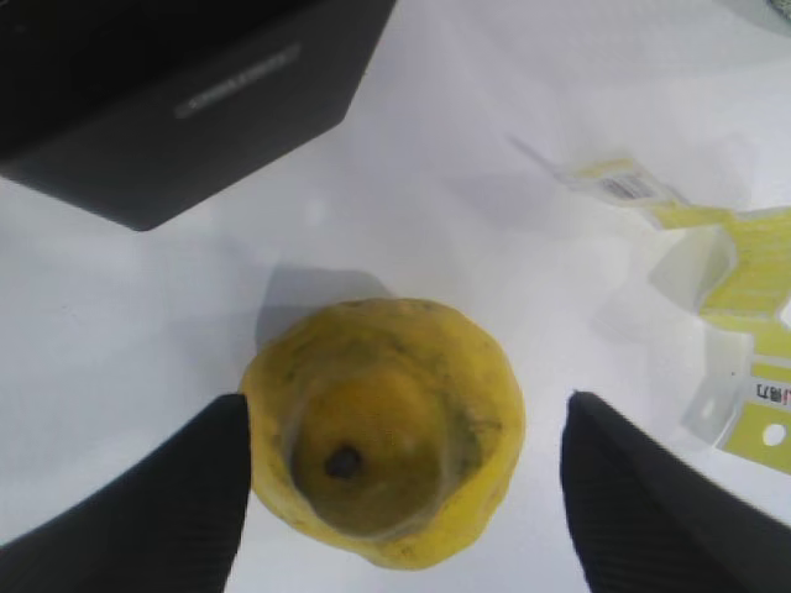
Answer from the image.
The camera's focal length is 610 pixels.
the pear at column 389, row 433 lateral position vs fingertips - Left: 0.003 metres
wrist-cam gripper alignment to the black box at column 187, row 100 - Left: 0.035 metres; up: 0.064 metres
gripper-frame up/down to the pear at column 389, row 433 - Up: 0.008 metres
